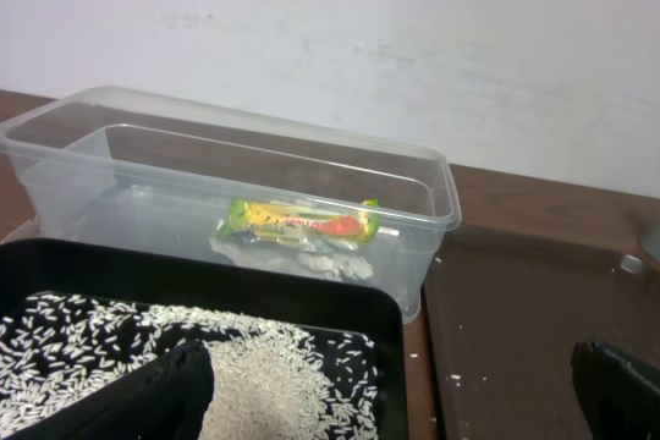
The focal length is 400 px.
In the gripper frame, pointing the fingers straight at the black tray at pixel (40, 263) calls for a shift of 23.9 cm to the left and 7.3 cm down.
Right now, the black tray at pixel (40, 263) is 29.5 cm from the gripper tips.
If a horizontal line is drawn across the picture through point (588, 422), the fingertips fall above it.
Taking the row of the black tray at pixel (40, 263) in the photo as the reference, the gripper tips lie below it.
